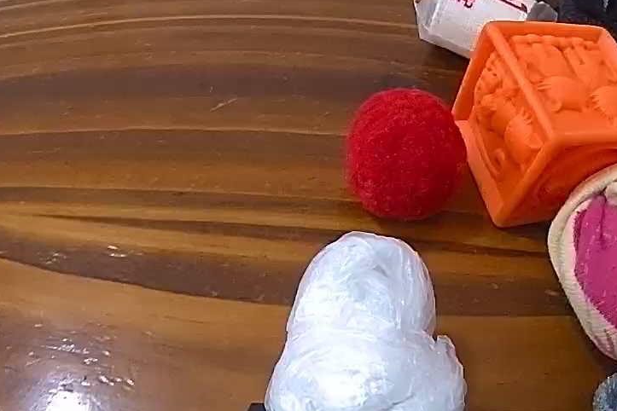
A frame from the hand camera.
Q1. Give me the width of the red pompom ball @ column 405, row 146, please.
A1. around 3.5 cm

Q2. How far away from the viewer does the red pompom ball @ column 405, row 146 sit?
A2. around 14.2 cm

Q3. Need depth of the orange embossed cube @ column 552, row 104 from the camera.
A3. around 13.3 cm

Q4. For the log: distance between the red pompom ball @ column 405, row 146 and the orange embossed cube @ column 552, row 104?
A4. around 4.3 cm

